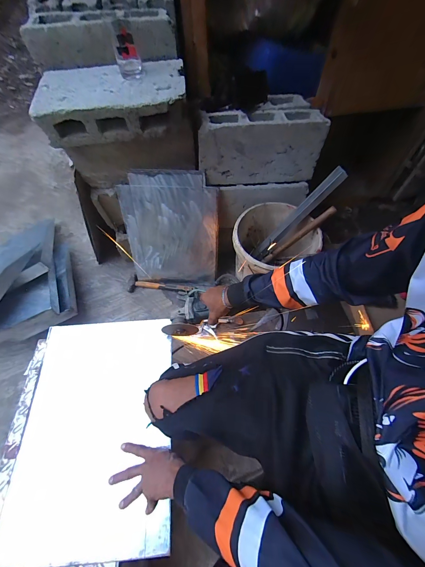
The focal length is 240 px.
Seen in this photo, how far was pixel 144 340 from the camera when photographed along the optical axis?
2.338 feet

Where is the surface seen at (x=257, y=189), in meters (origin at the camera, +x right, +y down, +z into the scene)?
(0.161, -0.338, 0.869)

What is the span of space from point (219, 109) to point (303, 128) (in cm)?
26.3

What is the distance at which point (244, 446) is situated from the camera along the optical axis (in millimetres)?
432

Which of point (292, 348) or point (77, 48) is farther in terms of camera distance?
point (77, 48)

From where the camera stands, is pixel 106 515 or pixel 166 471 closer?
pixel 166 471

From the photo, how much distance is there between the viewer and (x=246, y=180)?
0.85 metres

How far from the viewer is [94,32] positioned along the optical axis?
618 millimetres

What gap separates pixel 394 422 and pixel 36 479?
71.2 centimetres

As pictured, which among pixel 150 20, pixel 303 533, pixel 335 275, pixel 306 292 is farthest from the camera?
pixel 150 20

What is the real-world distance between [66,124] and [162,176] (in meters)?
0.28

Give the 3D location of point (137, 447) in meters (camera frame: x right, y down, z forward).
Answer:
(-0.173, 0.378, 0.558)

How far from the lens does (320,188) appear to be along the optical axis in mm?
792

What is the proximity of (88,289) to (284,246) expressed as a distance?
34.36 inches

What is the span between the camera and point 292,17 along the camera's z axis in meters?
0.71

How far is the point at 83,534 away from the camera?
1.619 ft

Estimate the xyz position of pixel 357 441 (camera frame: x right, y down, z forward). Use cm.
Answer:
(18.2, 19.8, 30.4)

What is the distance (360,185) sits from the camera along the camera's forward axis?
51.23 inches

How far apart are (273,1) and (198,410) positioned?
102.4 cm

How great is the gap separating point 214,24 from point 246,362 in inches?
38.61

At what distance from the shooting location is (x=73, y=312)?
930mm

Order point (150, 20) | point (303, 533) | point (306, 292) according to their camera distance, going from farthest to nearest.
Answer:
point (150, 20) > point (306, 292) > point (303, 533)

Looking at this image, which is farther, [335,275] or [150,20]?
[150,20]
